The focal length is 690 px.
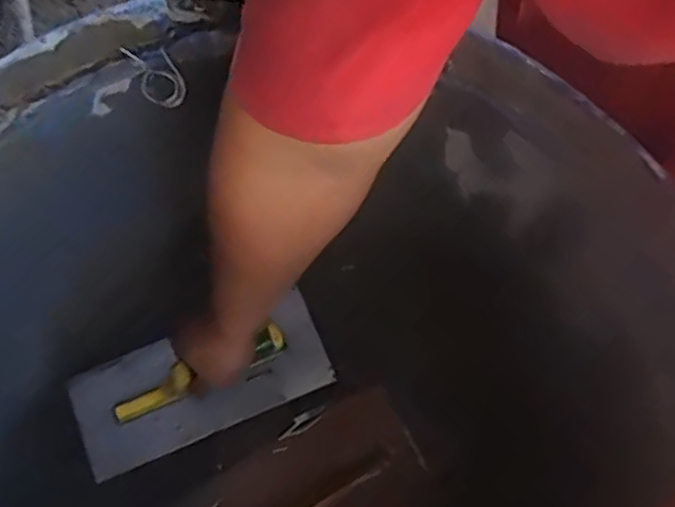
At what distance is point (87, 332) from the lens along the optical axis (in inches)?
30.06

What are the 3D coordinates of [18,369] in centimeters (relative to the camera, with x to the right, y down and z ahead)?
(-32.5, 11.8, 69.7)

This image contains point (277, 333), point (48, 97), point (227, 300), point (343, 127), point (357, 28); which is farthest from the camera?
point (277, 333)

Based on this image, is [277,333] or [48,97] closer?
[48,97]

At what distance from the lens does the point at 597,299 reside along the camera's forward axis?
0.64 meters

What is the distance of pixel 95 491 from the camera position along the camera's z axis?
79.6cm

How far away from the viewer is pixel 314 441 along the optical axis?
73.5 cm

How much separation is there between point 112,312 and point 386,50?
57.2 cm

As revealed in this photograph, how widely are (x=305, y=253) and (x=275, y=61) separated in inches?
7.25

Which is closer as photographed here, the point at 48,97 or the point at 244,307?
the point at 48,97

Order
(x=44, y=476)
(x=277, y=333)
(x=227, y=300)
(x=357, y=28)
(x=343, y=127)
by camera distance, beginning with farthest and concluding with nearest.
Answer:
(x=44, y=476), (x=277, y=333), (x=227, y=300), (x=343, y=127), (x=357, y=28)

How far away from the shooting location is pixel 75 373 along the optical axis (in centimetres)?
78.1

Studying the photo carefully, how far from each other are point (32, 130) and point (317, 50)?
234 millimetres

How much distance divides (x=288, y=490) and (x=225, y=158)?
1.502 ft

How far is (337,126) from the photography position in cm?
33.3

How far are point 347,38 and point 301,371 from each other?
1.696 feet

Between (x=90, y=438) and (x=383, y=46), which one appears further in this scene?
(x=90, y=438)

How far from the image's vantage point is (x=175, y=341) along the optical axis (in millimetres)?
589

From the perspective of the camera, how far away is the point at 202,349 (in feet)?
1.88

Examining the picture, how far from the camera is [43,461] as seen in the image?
0.76 metres

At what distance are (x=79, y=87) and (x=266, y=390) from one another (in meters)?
0.41

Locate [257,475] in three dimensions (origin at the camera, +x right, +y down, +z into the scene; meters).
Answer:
(-0.085, 0.235, 0.725)

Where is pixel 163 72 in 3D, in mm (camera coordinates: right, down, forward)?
(-115, -119, 453)
